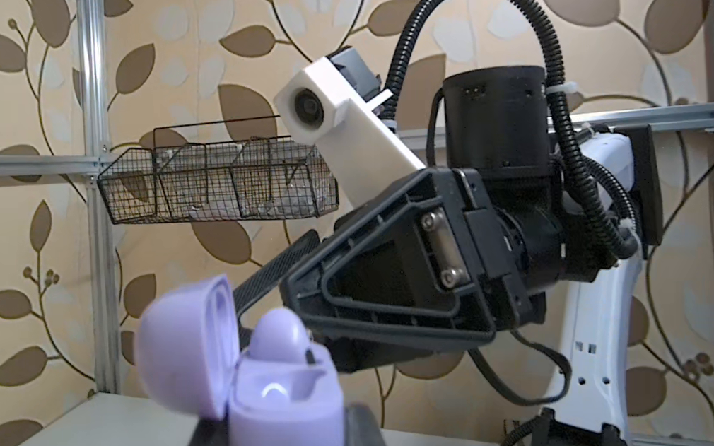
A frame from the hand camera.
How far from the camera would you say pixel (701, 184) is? 27.6 inches.
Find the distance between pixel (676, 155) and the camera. 27.7 inches.
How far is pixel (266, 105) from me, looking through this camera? 31.7 inches.
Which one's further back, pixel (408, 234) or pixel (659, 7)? Pixel (659, 7).
